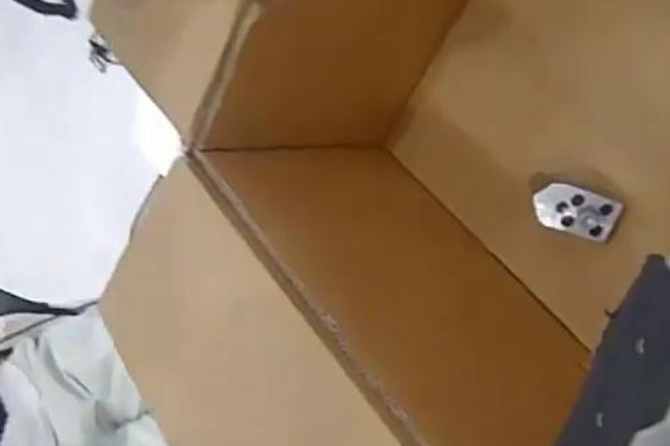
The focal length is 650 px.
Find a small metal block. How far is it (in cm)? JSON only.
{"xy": [571, 209], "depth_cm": 33.5}
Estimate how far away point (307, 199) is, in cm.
36.3
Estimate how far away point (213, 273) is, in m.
0.336
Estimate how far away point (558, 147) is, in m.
0.357
